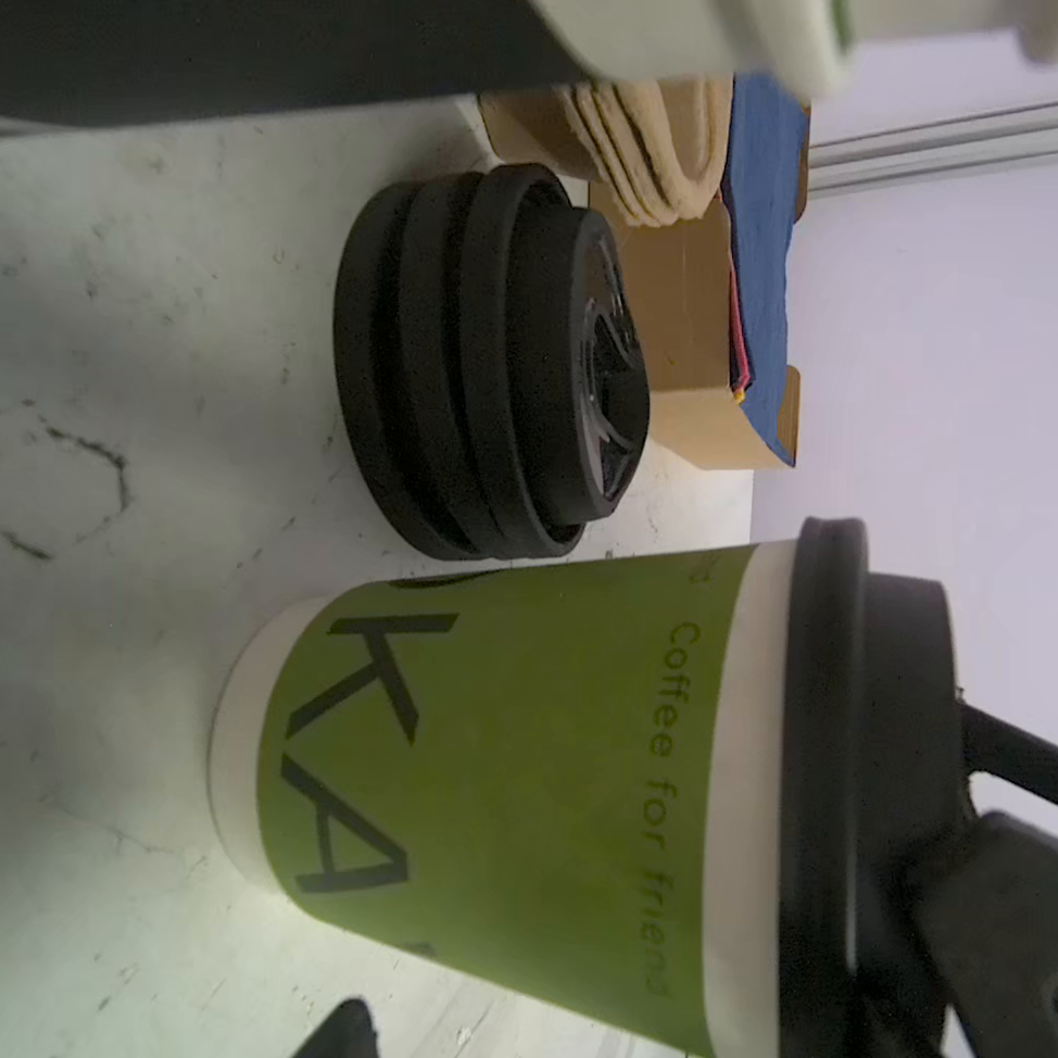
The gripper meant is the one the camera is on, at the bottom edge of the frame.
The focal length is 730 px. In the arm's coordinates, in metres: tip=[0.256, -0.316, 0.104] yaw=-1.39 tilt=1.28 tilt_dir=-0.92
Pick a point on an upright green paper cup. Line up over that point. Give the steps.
Upright green paper cup: pixel (506, 796)
Where the gripper would land: (629, 1041)
Offset right in the picture ≈ 0.003 m
Offset up in the picture ≈ 0.028 m
Picture right, in the arm's axes = (cos(yaw), sin(yaw)) = (cos(-1.39), sin(-1.39)) = (0.180, -0.984)
Picture up, in the arm's axes = (-sin(yaw), cos(yaw)) = (0.984, 0.180)
Move = offset right × picture right + offset up × picture up = 0.003 × (0.180, -0.984) + 0.028 × (0.984, 0.180) = (0.028, 0.002) m
Target = tip + move = (0.256, -0.316) + (0.028, 0.002) = (0.284, -0.314) m
Length of the move = √(0.028² + 0.002²) = 0.028 m
Lined up already (within 0.02 m)? 0.028 ≥ 0.02, so no
